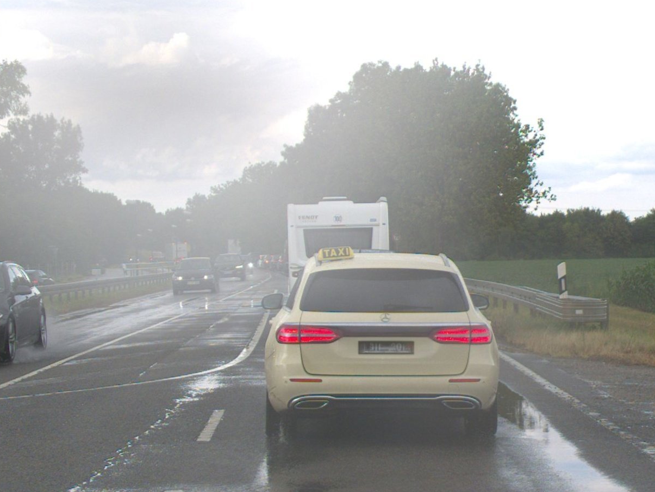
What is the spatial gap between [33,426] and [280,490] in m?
4.99

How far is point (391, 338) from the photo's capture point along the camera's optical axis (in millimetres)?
13851

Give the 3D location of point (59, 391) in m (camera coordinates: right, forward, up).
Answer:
(-2.87, 20.02, -1.55)

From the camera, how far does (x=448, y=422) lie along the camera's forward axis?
13.6 metres

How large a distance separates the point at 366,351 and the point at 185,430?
7.65ft

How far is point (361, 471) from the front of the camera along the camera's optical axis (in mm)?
13448

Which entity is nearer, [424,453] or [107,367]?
[424,453]

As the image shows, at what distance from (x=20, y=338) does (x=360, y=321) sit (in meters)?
14.2

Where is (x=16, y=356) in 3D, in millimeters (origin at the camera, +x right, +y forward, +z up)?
(-4584, 27505, -1615)

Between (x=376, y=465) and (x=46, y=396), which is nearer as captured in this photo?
(x=376, y=465)

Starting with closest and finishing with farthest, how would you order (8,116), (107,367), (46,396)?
(46,396) < (107,367) < (8,116)

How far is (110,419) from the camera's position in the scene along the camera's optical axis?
53.9ft

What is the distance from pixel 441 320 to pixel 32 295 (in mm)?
14325

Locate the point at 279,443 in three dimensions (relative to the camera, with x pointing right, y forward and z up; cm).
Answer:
(-36, 1396, -147)

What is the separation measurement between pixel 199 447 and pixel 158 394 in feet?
17.4

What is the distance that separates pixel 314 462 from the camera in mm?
13688

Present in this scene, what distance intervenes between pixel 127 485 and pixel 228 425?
394 cm

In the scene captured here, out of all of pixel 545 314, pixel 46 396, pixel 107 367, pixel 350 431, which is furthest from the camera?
pixel 545 314

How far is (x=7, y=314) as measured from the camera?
2715 cm

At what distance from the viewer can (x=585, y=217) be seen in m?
28.5

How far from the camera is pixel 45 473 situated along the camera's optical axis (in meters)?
12.6

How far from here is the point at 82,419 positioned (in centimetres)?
1658

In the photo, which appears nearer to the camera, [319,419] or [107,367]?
[319,419]
